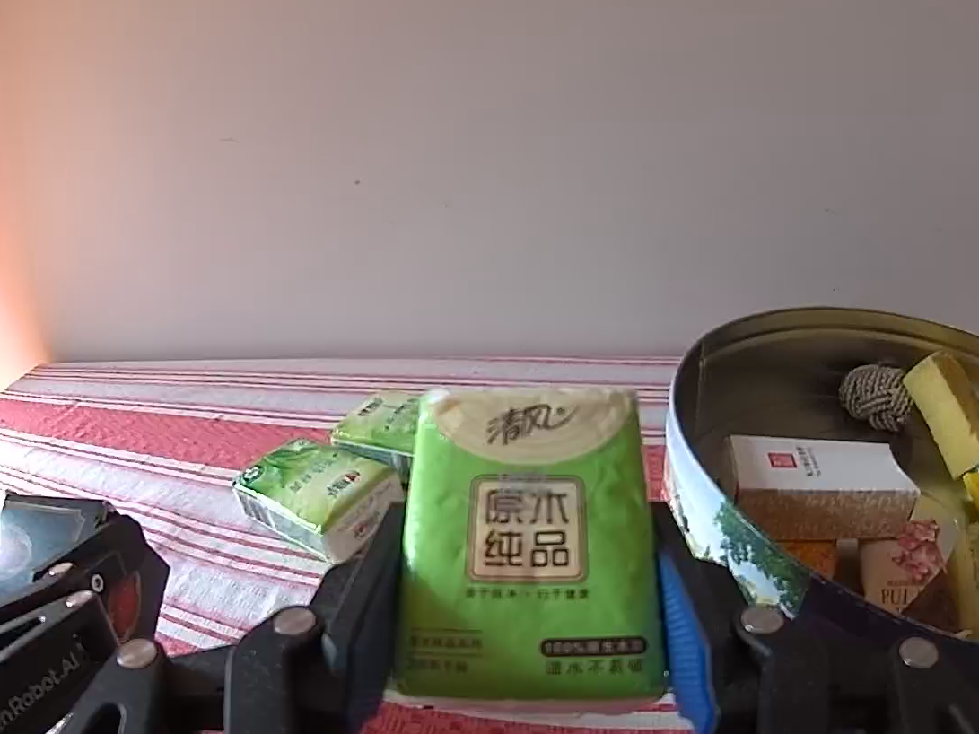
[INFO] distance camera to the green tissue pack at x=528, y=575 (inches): 3.6
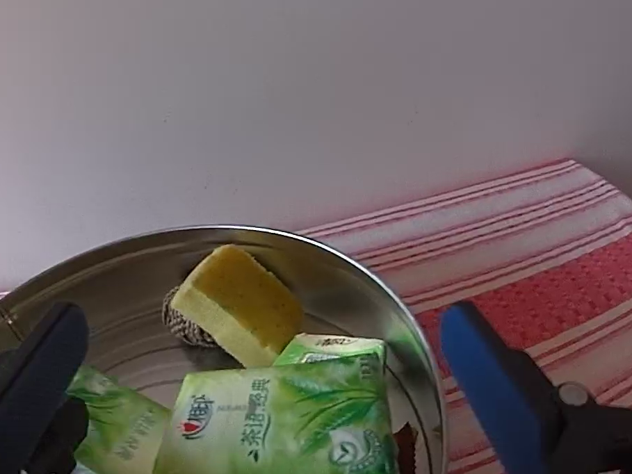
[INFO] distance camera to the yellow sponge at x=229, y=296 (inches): 8.1
